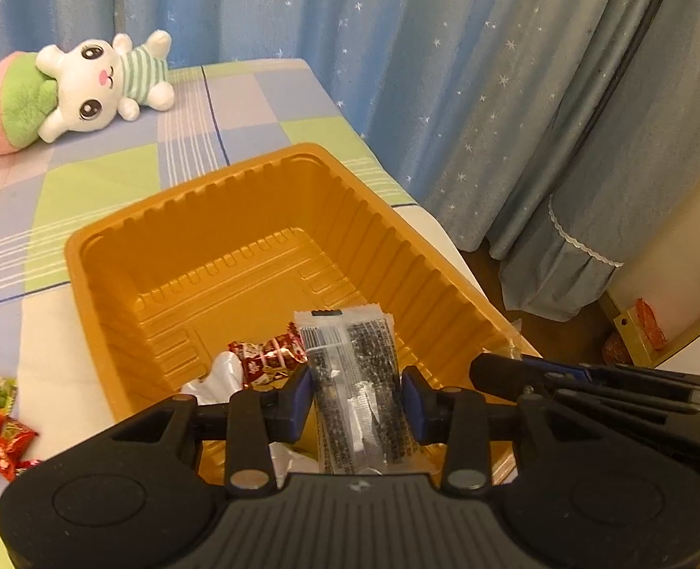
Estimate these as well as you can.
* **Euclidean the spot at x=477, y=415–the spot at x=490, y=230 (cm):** 142
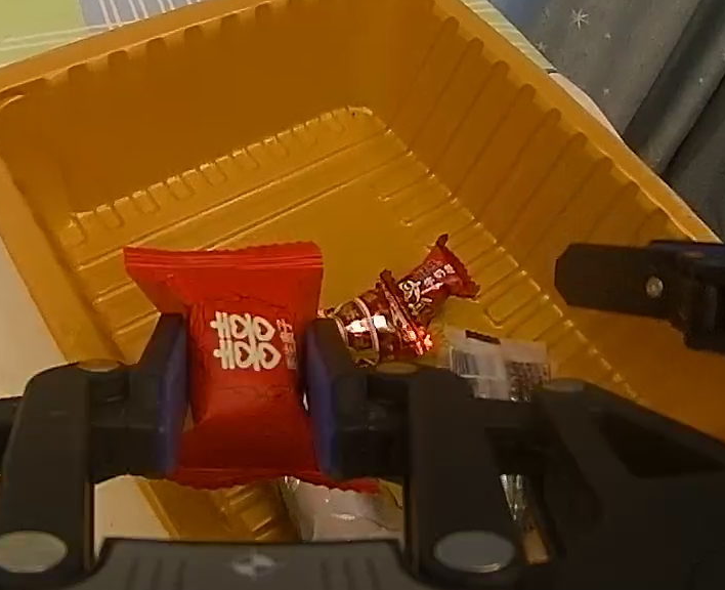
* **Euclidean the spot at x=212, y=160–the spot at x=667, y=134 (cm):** 123
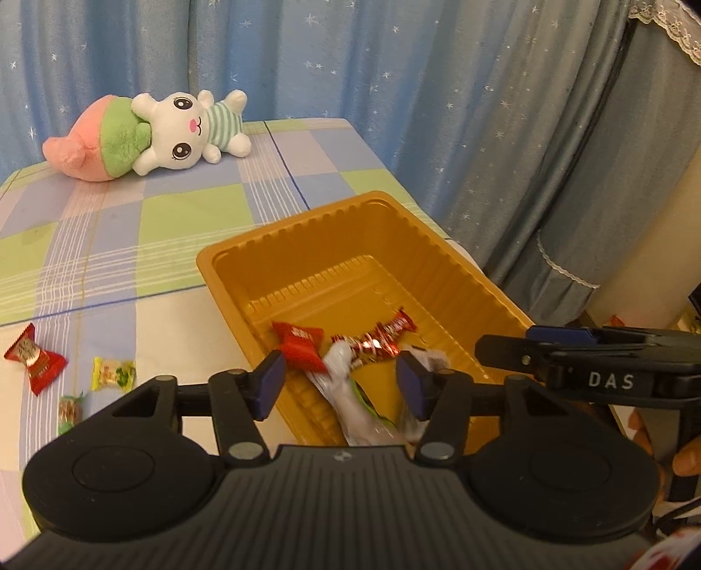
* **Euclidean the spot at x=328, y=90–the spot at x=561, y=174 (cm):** 89
